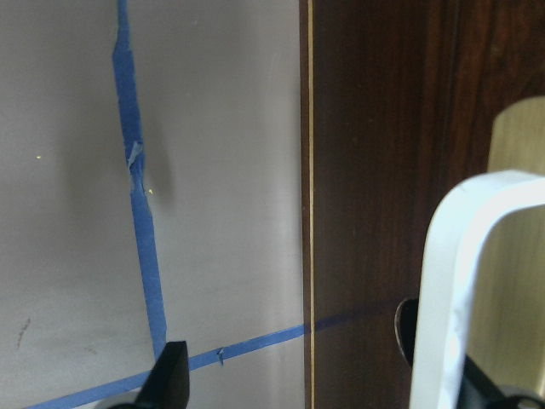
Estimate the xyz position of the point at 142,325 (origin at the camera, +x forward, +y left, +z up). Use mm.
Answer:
(242, 81, -73)

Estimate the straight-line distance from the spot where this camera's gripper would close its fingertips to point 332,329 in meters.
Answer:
0.097

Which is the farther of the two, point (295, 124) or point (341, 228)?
point (295, 124)

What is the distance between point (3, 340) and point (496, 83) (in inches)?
10.16

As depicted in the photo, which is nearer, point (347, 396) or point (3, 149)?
point (3, 149)

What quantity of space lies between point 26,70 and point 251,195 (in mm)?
133

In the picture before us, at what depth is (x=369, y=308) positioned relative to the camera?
210 mm

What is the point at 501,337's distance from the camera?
0.407ft

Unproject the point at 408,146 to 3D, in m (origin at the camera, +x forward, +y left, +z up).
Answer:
(0.165, -0.056, 0.025)

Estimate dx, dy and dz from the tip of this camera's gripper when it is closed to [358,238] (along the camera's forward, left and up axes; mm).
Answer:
(49, -32, 40)

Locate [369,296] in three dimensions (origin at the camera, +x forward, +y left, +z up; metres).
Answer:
(0.208, -0.050, -0.047)

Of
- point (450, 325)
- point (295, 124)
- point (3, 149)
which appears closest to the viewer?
point (450, 325)

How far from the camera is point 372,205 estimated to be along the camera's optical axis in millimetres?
193

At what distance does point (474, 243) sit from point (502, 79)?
5.6 centimetres

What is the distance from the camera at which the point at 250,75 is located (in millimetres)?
228

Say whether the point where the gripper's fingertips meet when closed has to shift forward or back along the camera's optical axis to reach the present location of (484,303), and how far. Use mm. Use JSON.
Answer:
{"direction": "back", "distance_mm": 33}

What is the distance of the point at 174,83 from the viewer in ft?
0.696

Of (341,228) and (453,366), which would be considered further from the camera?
(341,228)

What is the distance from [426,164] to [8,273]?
0.210m

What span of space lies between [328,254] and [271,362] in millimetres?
104

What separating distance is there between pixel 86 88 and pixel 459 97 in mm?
170

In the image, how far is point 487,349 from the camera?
12.9 cm

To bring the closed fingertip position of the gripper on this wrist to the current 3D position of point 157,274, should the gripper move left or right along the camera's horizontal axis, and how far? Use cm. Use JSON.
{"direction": "left", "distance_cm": 8.3}

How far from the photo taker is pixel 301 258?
27.6 cm

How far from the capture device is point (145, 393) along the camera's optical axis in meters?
0.111

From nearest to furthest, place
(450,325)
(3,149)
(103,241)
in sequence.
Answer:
(450,325)
(3,149)
(103,241)

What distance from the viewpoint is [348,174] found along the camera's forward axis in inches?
8.17
